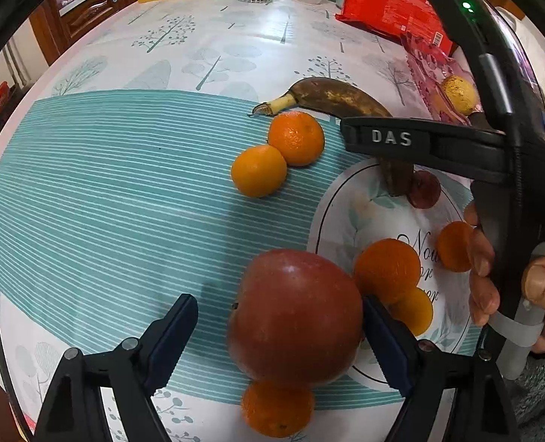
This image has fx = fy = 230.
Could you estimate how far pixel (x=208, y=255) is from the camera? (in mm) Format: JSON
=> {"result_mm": 140}
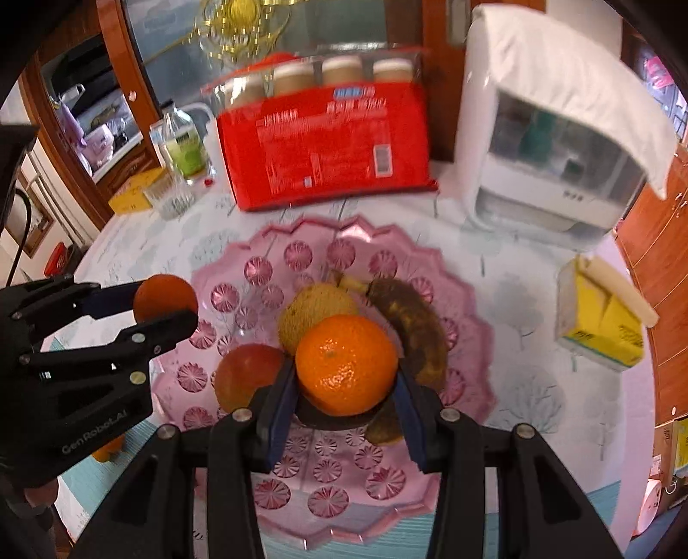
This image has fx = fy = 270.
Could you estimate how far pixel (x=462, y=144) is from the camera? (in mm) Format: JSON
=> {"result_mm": 287}
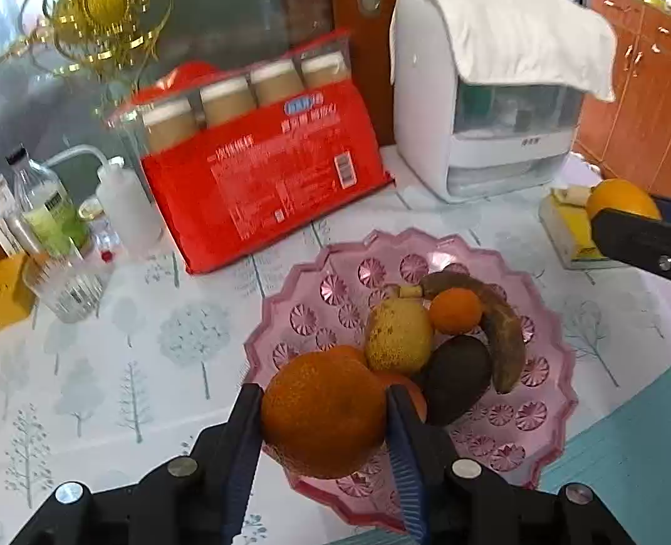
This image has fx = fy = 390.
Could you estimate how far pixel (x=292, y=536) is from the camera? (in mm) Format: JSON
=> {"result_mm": 262}
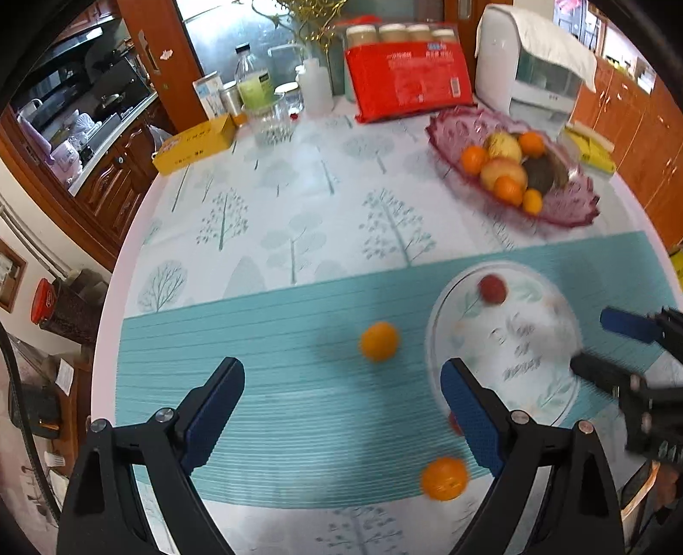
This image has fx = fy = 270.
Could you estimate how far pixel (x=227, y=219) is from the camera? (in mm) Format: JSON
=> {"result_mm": 355}
